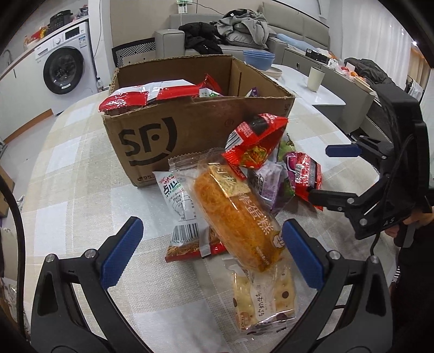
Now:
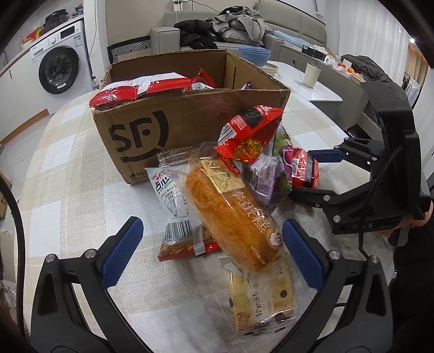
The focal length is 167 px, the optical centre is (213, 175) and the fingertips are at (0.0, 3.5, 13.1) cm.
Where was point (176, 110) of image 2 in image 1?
[184, 117]
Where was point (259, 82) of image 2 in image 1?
[264, 88]
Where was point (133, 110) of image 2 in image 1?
[142, 116]
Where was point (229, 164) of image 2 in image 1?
[235, 169]
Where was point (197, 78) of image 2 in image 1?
[203, 83]
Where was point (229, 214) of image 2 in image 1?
[236, 217]
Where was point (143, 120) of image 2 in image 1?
[152, 125]
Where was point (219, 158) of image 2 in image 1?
[226, 163]
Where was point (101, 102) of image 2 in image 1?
[110, 107]
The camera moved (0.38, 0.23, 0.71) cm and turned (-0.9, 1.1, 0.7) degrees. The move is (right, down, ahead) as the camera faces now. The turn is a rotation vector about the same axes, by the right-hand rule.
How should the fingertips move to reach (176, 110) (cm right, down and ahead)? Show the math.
Match in image 1: (184, 117)
Lens distortion: small
Corrected for the turn = (184, 117) rotated by (0.9, -1.1, -0.7) degrees = (180, 114)
Parallax in x = 180 - 176 = 4 px, too small to triangulate
Depth by eye ≈ 15.8 cm
Right of the camera ≈ -3.8 cm
Down from the camera ≈ -6.6 cm
From the fingertips = (right, down, depth) - fingertips = (-3.8, -6.6, 15.8) - (0.0, 3.5, 13.1) = (-3.8, -10.1, 2.7) cm
Between the fingers? no
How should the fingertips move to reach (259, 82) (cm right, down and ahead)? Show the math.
Match in image 1: (264, 88)
Lens distortion: too large to triangulate
Depth by eye ≈ 23.7 cm
Right of the camera ≈ 7.6 cm
Down from the camera ≈ -15.3 cm
From the fingertips = (right, down, depth) - fingertips = (7.6, -15.3, 23.7) - (0.0, 3.5, 13.1) = (7.6, -18.8, 10.6) cm
Between the fingers? no
